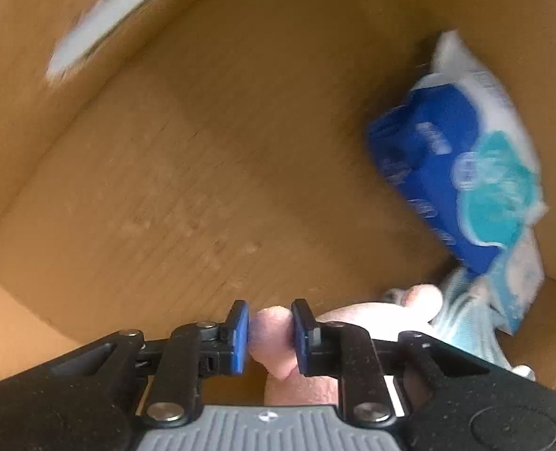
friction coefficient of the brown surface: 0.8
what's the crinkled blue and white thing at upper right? a packet or wrapper
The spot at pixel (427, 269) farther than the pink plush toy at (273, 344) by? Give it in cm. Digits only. 11.3
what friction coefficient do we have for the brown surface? 0.8
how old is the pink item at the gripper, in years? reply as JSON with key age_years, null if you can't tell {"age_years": null}
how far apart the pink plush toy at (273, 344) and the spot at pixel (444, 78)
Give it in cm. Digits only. 15.9
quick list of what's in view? black gripper with blue tips, pink soft object, blue and white packet, light blue item, brown surface
